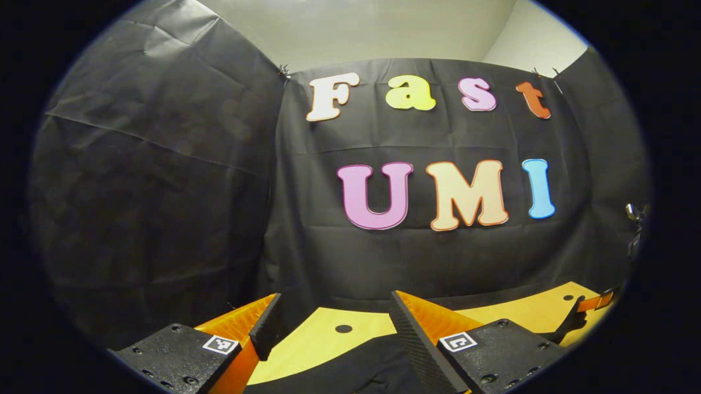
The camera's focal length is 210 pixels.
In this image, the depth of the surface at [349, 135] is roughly 88.1 centimetres.
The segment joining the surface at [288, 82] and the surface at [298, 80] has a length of 6.8 centimetres.
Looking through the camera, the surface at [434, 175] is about 74.9 centimetres away.
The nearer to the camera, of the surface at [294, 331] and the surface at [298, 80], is the surface at [294, 331].
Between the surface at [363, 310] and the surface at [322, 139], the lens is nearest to the surface at [363, 310].
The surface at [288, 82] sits 102.7 centimetres from the camera.
